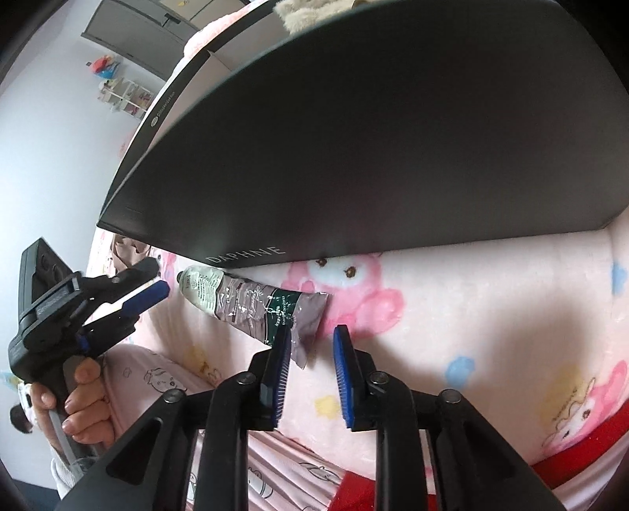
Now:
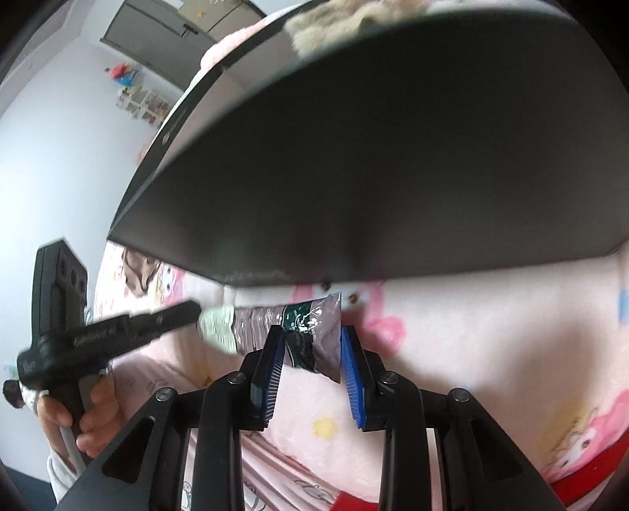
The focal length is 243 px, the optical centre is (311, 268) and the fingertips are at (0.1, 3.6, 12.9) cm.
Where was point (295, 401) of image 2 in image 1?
[296, 382]
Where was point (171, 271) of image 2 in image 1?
[162, 257]
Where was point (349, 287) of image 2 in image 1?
[346, 260]
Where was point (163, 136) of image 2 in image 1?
[152, 119]
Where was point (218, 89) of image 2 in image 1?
[203, 73]
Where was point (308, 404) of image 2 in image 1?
[309, 383]
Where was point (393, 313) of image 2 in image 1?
[391, 284]
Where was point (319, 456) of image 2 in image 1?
[322, 436]
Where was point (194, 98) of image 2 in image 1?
[181, 82]
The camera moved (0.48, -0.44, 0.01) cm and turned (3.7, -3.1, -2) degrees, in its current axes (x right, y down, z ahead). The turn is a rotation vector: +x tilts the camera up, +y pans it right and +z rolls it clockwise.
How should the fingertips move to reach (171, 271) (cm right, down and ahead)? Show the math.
In image 1: (162, 257)
Lens distortion: too large to triangulate
Depth by eye ~ 25.5 cm
Right of the camera ~ -16.5 cm
Down from the camera ~ 0.3 cm
From the fingertips = (right, down, depth) - fingertips = (-16.5, 0.3, 25.5) - (0.1, 3.6, 12.9) = (-16.6, -3.3, 12.6) cm
Between the fingers? no
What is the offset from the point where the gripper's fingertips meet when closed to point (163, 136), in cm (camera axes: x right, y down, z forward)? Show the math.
In image 1: (152, 119)
Lens distortion: too large to triangulate
Depth by eye ~ 15.7 cm
Right of the camera ~ -12.6 cm
Down from the camera ~ -11.4 cm
From the fingertips = (right, down, depth) - fingertips = (-12.6, -11.4, 15.7) - (0.1, 3.6, 12.9) = (-12.7, -15.0, 2.8) cm
Between the fingers? no
